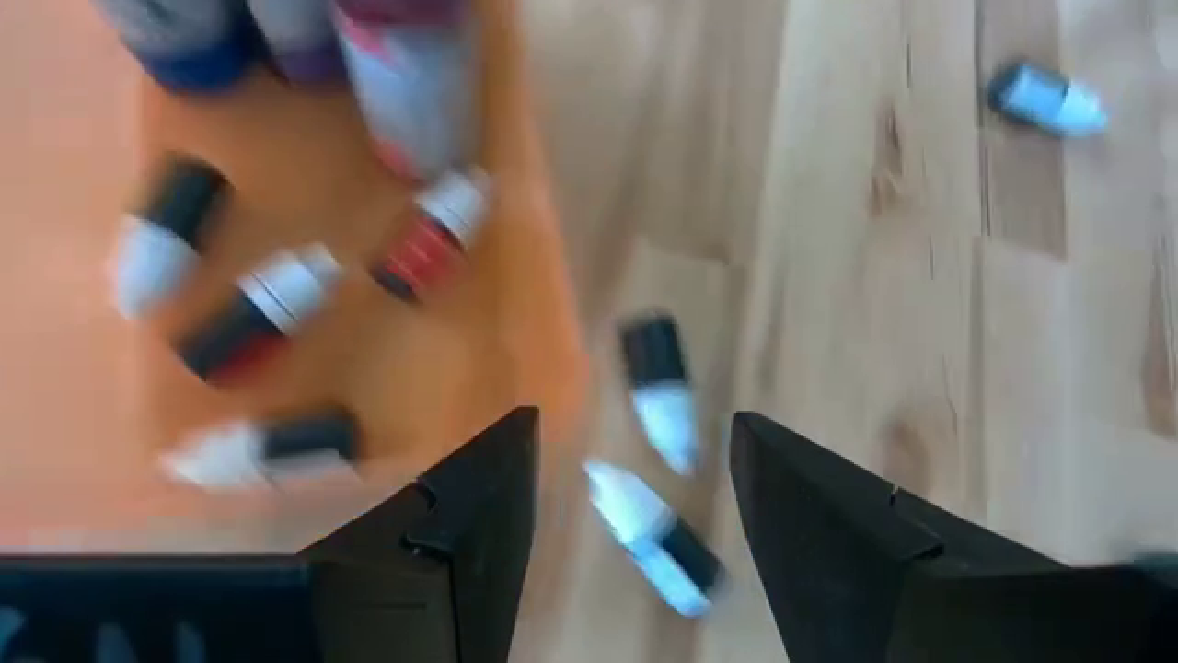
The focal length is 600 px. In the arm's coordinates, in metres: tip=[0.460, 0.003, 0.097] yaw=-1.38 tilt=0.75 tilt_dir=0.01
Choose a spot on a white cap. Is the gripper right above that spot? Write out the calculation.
White cap: pixel (632, 507)
Spot straight below the gripper: (583, 497)
Error right in the picture ≈ 0.013 m
Error up in the picture ≈ -0.003 m
Picture right, in the arm's axes = (cos(yaw), sin(yaw)) = (cos(-1.38), sin(-1.38)) = (0.190, -0.982)
Picture up, in the arm's axes = (-sin(yaw), cos(yaw)) = (0.982, 0.190)
Move = error right × picture right + error up × picture up = 0.013 × (0.190, -0.982) + (-0.003) × (0.982, 0.190) = (0.000, -0.013) m
New position = tip + move = (0.460, 0.003) + (0.000, -0.013) = (0.460, -0.010) m
Distance to move = √(0.000² + (-0.013)²) = 0.013 m
Lined up (within 0.02 m)? 0.013 < 0.02, so yes
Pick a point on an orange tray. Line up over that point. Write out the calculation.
Orange tray: pixel (431, 365)
Spot straight below the gripper: (583, 497)
Error right in the picture ≈ -0.049 m
Error up in the picture ≈ 0.040 m
Picture right, in the arm's axes = (cos(yaw), sin(yaw)) = (cos(-1.38), sin(-1.38)) = (0.190, -0.982)
Picture up, in the arm's axes = (-sin(yaw), cos(yaw)) = (0.982, 0.190)
Move = error right × picture right + error up × picture up = -0.049 × (0.190, -0.982) + 0.040 × (0.982, 0.190) = (0.030, 0.056) m
New position = tip + move = (0.460, 0.003) + (0.030, 0.056) = (0.490, 0.059) m
Distance to move = √(0.030² + 0.056²) = 0.064 m
Lined up to begin with (within 0.02 m)? 0.064 ≥ 0.02, so no
